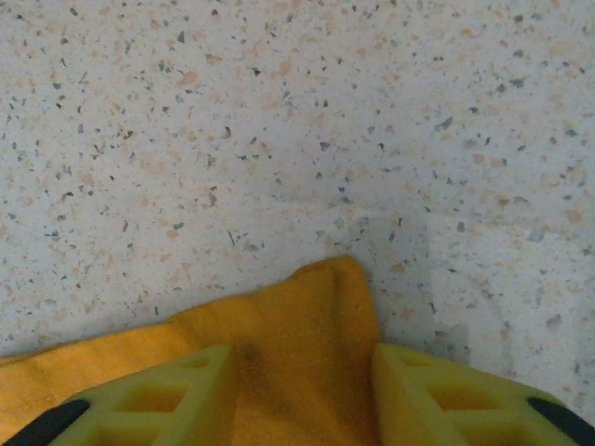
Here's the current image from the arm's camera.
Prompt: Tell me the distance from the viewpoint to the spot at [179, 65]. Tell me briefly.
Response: Depth: 114 mm.

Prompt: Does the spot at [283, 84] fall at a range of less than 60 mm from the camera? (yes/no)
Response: no

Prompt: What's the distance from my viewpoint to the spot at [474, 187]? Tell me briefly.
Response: Roughly 94 mm from the viewpoint.

